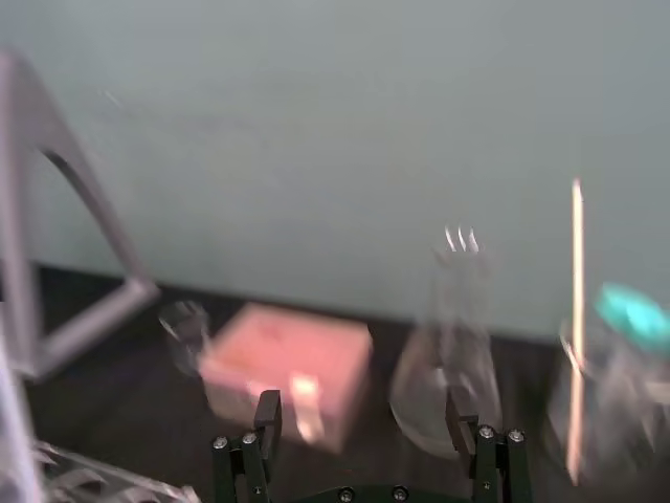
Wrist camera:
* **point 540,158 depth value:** 57.7cm
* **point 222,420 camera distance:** 33.0cm
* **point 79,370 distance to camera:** 38.7cm
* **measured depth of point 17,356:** 37.0cm
